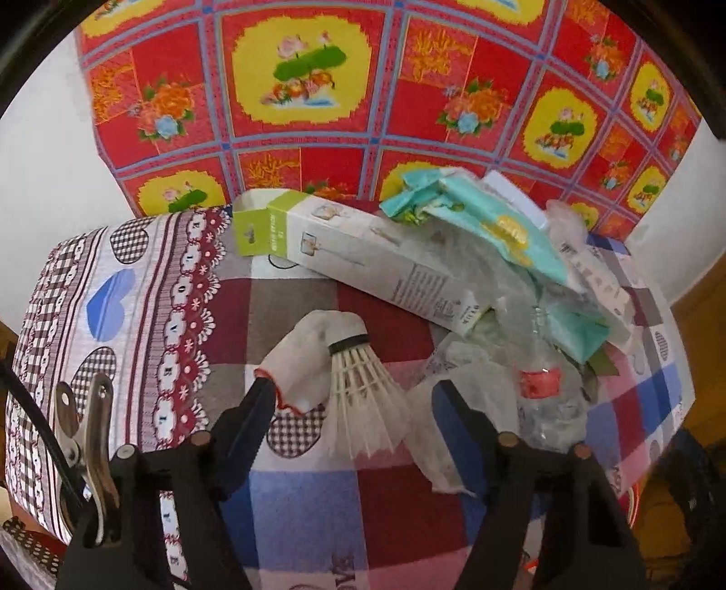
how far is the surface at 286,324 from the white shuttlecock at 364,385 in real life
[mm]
93 millimeters.
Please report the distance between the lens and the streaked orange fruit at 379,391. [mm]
I don't see the streaked orange fruit anywhere in the frame.
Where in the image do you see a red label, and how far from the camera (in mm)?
539,385, 143 millimeters
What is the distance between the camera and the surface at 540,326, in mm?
160 millimeters.
